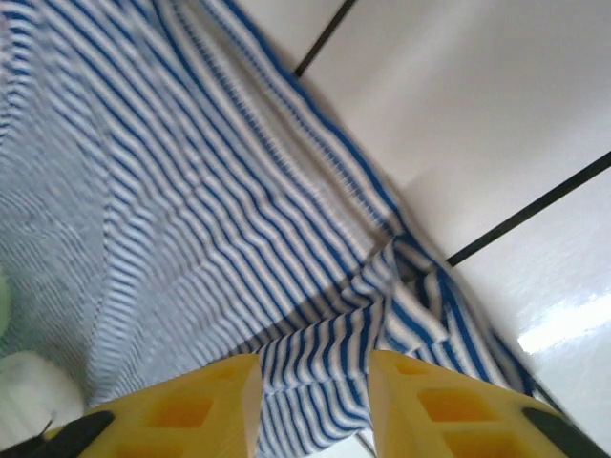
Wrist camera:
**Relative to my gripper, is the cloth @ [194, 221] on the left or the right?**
Left.

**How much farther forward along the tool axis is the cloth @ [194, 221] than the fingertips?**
0.131 meters.

